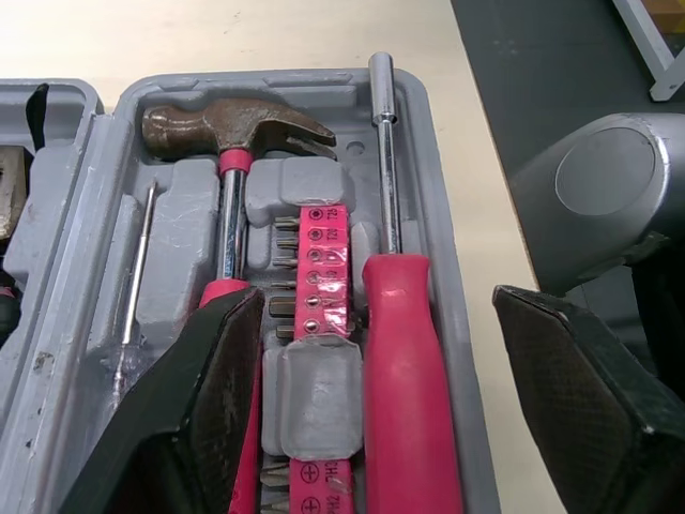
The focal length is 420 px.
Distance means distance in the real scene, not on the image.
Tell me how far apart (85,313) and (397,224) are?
10.0cm

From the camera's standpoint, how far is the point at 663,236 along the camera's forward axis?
9.31 inches

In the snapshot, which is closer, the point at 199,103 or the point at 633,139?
the point at 199,103

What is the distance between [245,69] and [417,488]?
19.0 cm

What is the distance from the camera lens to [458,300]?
12.7 cm

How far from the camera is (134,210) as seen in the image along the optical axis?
0.478 ft

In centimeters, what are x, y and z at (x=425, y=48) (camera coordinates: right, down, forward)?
(4.0, -10.3, 20.5)

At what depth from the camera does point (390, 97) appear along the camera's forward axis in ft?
0.503

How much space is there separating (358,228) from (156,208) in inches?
2.76

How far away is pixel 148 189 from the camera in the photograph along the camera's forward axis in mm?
153

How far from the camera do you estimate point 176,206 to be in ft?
0.475

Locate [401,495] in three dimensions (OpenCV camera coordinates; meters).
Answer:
(0.013, 0.054, 0.095)

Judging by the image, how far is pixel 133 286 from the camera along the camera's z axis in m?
0.133

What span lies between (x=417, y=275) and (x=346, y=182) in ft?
0.159

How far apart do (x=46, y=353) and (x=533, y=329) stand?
12.9cm

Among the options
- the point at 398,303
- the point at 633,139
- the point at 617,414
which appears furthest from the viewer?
the point at 633,139

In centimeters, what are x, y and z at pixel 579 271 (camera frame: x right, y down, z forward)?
(15.3, 0.8, 27.2)

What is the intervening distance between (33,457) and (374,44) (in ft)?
0.683

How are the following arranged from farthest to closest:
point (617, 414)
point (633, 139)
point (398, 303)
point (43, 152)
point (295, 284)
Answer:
point (633, 139) → point (43, 152) → point (295, 284) → point (398, 303) → point (617, 414)

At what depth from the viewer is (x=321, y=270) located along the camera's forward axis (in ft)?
0.440

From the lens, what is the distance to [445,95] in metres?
0.192

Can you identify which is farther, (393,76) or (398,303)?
(393,76)

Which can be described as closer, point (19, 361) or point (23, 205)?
point (19, 361)
